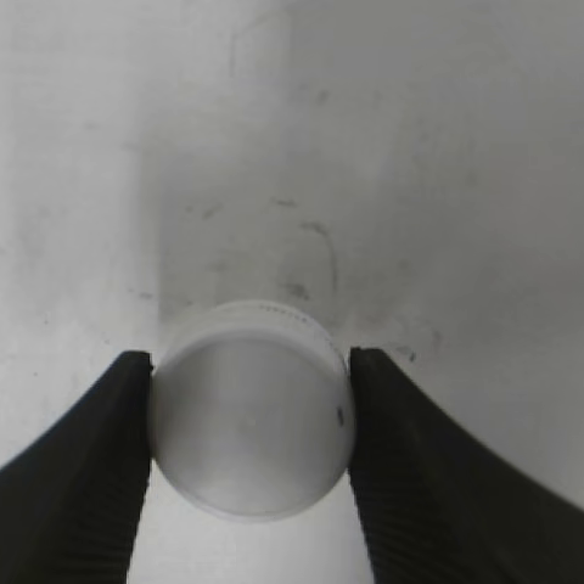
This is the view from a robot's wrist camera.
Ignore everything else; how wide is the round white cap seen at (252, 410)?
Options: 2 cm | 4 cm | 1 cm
4 cm
